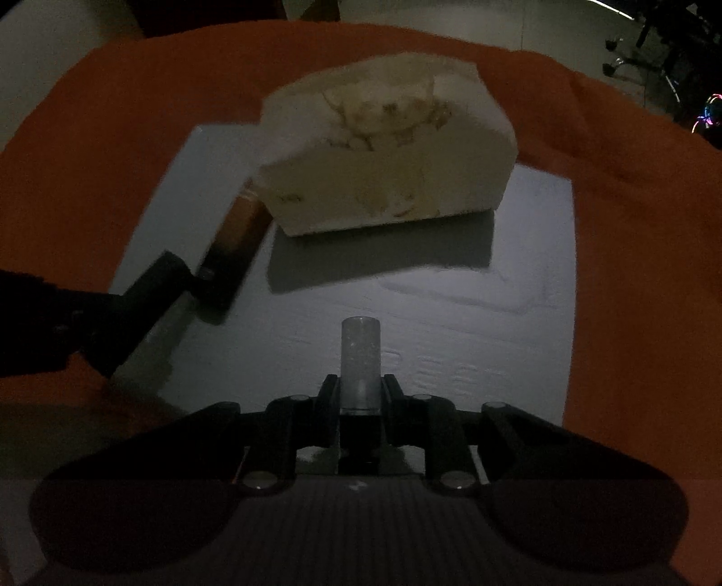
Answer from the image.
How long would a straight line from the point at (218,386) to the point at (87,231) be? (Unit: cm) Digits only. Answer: 28.1
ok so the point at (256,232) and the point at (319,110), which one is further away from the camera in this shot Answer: point at (256,232)
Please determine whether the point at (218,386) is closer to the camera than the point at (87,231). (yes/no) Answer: Yes.
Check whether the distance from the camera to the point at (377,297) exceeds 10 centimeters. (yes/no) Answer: Yes.
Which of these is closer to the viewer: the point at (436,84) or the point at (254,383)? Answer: point at (436,84)
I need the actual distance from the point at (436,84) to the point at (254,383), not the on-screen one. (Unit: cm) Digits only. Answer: 19.8
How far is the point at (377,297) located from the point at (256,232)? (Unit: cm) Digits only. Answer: 9.8
